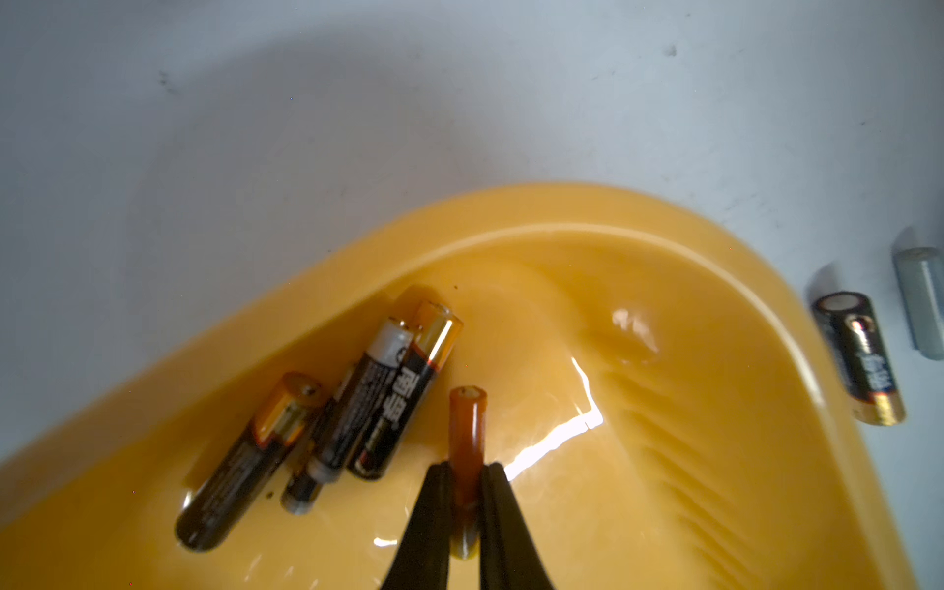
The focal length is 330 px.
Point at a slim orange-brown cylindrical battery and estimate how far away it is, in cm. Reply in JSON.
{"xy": [467, 398], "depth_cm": 8.8}
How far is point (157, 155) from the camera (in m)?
0.09
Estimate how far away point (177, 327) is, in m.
0.09
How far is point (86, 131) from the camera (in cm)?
8.6
